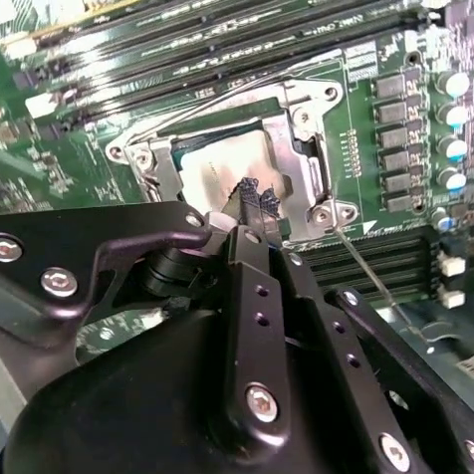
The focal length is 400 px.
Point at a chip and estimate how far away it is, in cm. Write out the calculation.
Pixel: (389, 87)
Edge pixels: (375, 89), (404, 83)
Size in pixels = √((404 − 375)² + (89 − 83)²) = 30 px
True size ≈ 1.1 cm
Depth = focal length × true size ÷ size in pixels = 400 × 1.1 ÷ 30 = 14.7 cm
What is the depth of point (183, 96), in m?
0.160
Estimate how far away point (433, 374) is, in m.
0.099
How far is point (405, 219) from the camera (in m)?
0.185
